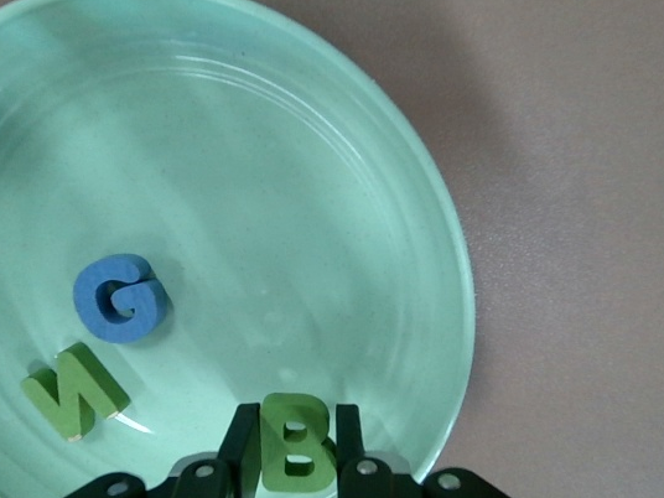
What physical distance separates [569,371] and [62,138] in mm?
191

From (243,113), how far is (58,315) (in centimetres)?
10.4

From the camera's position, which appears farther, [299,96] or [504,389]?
[504,389]

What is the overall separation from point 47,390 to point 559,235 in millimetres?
193

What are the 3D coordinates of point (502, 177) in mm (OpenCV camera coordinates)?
(54, -23, 153)

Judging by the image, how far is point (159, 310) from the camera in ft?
0.550

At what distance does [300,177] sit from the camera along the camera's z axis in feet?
0.513

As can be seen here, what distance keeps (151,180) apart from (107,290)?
43 millimetres

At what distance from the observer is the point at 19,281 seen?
0.577 ft

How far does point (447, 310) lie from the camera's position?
14.5 cm

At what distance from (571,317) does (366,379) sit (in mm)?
73

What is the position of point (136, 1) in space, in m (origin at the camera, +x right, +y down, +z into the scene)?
(-0.053, -0.068, 0.131)

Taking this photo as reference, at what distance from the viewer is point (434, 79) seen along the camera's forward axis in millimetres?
149

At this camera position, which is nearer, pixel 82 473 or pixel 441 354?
pixel 441 354

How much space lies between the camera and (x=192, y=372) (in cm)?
17.7

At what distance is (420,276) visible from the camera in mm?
153

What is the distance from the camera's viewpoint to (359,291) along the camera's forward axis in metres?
0.163

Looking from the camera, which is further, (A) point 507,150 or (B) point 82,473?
(B) point 82,473

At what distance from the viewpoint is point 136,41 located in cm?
14.3

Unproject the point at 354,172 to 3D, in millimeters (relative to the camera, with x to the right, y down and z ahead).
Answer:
(7, -24, 153)
